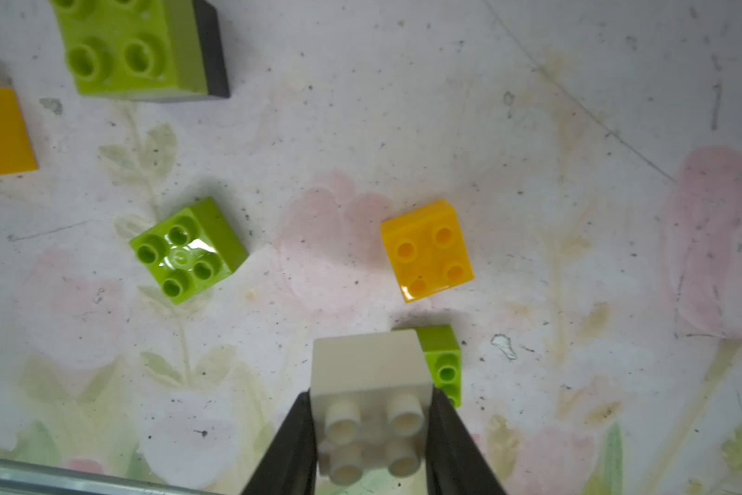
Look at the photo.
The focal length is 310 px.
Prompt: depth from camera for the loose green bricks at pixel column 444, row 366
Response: About 14.2 cm.

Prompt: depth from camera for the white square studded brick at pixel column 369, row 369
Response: About 8.8 cm.

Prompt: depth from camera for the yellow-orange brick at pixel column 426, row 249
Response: About 13.0 cm.

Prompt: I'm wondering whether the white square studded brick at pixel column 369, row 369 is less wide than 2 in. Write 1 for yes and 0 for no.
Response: 1

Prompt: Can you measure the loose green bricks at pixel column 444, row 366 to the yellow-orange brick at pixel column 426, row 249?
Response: About 5.3 cm.

